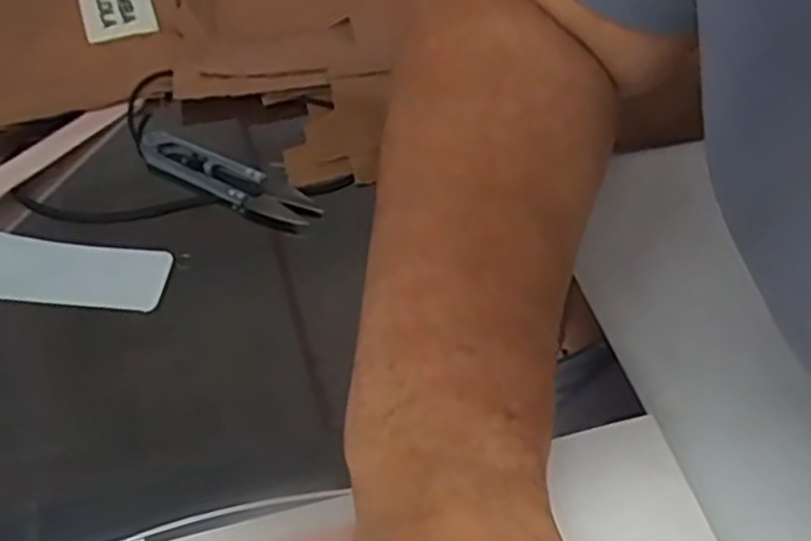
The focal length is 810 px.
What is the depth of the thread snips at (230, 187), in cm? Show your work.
Edge pixels: (141, 138), (310, 221)
True span ≈ 9.6 cm
Span in the image = sqrt((310 - 141)^2 + (221 - 138)^2) = 188 px
Depth = focal length * true span / span in the image = 810 * 9.6 / 188 = 41.4 cm
